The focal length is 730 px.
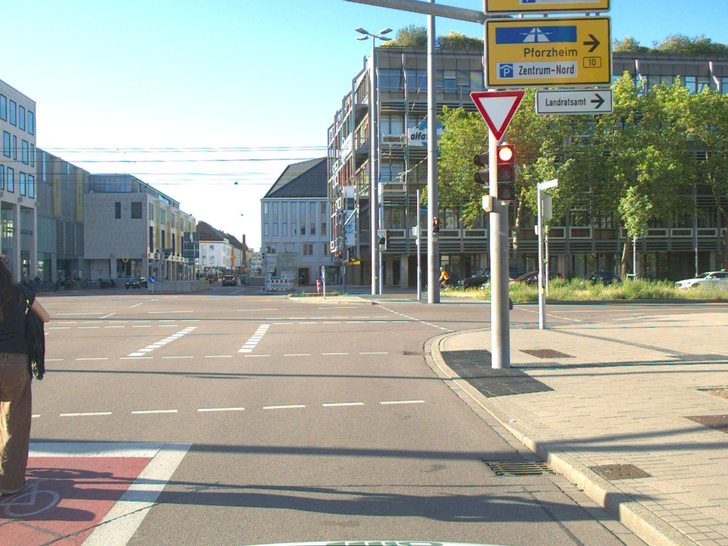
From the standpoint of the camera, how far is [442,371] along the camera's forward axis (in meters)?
11.2

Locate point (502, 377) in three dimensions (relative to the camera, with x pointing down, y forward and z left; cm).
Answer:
(140, 1036, -194)

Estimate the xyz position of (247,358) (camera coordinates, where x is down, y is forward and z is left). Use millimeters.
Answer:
(1386, 12394, 1970)

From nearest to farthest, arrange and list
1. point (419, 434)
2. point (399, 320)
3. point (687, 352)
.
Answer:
point (419, 434), point (687, 352), point (399, 320)

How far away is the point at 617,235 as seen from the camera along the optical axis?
69.9 meters

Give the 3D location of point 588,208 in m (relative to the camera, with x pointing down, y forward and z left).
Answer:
(-5.72, 68.49, -20.78)

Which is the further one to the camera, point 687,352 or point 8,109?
point 8,109

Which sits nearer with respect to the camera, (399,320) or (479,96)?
(479,96)

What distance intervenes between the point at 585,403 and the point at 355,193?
195ft

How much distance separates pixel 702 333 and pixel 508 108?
8.02m

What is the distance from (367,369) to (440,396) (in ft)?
8.48

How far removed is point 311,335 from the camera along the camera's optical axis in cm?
1682

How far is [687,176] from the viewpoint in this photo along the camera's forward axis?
209 feet

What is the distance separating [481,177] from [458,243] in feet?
28.2

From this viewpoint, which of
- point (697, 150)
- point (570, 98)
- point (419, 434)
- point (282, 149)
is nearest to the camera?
point (419, 434)

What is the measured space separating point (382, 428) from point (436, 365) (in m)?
4.67

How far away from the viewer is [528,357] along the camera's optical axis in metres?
12.6

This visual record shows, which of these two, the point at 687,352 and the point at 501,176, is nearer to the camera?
the point at 687,352

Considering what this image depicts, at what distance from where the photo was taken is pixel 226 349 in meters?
13.8

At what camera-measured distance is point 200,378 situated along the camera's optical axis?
1021 cm

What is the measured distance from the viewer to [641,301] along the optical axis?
30233 millimetres

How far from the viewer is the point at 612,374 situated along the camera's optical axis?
1028 centimetres

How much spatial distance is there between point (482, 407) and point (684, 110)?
54.8m
